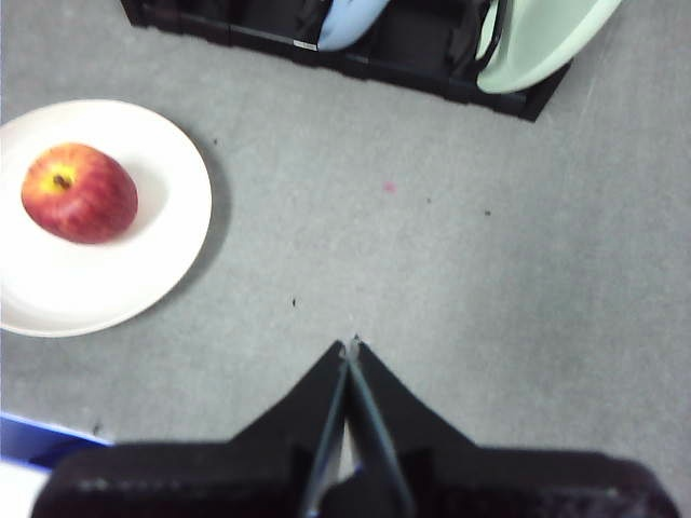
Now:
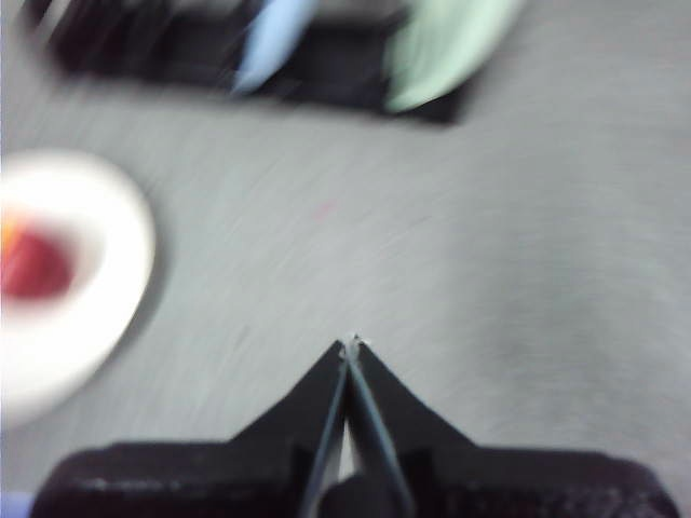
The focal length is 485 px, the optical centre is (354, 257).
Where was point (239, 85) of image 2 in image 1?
[318, 50]
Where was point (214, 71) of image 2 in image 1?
[292, 32]
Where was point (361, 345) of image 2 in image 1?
on the gripper
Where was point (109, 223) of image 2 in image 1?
[174, 174]
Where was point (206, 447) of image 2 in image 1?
on the gripper
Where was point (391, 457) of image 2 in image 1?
on the gripper
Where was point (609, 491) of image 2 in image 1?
on the gripper
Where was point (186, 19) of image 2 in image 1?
out of view
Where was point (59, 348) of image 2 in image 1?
[115, 290]
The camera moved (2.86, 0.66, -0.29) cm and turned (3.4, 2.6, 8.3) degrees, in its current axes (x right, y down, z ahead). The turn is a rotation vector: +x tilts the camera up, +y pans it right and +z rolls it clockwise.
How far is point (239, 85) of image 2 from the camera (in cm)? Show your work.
Match in image 1: (318, 50)
Lens distortion: small
With the camera's turn undone = (318, 50) rotated by (-3.4, -2.6, -8.3) degrees = (270, 91)
Parallax in x = 270 - 239 = 31 px
Pixels from centre = 270 - 354 = -84 px
Depth = (focal length * move right - pixels from centre * move ahead) / parallax = (485 * 2.86 - (-84) * (-0.29)) / 31 = (1387.1 - 24.36) / 31 = 1362.74 / 31 = 44.0 cm
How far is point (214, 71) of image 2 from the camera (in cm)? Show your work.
Match in image 1: (292, 32)
Lens distortion: small
With the camera's turn undone = (292, 32) rotated by (-3.4, -2.6, -8.3) degrees = (242, 77)
Parallax in x = 242 - 214 = 28 px
Pixels from centre = 242 - 354 = -112 px
Depth = (focal length * move right - pixels from centre * move ahead) / parallax = (485 * 2.86 - (-112) * (-0.29)) / 28 = (1387.1 - 32.48) / 28 = 1354.62 / 28 = 48.4 cm
